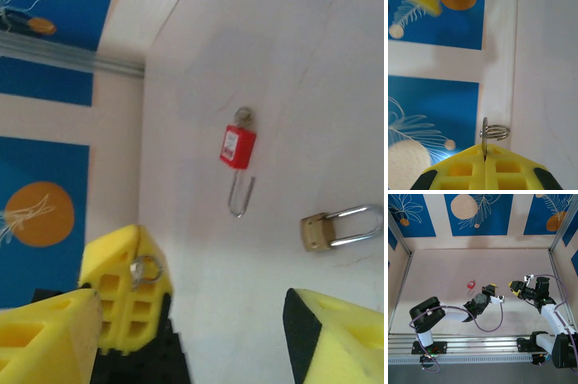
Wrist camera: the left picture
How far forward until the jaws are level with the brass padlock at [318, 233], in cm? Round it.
15cm
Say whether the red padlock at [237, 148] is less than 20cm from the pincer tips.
no
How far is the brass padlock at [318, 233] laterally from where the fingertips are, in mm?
102mm right
